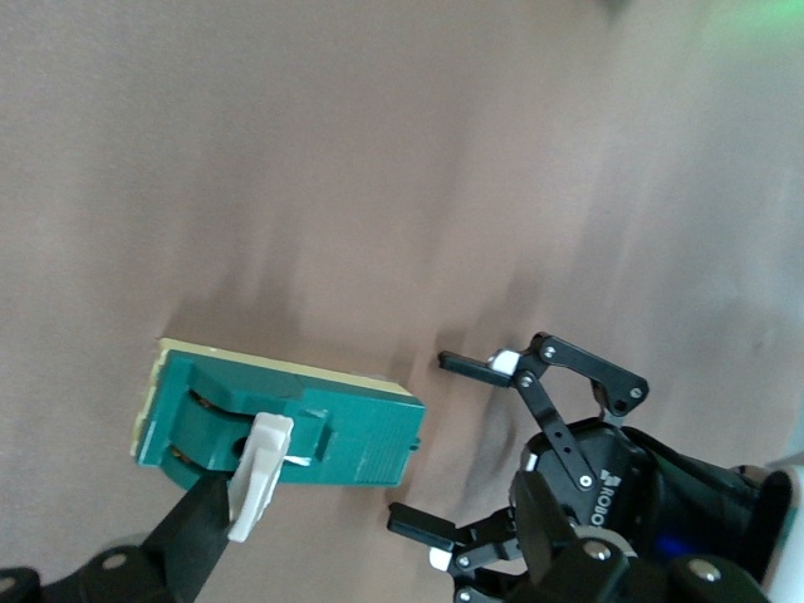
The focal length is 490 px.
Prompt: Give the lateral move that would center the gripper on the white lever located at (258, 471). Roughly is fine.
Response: 3 cm left

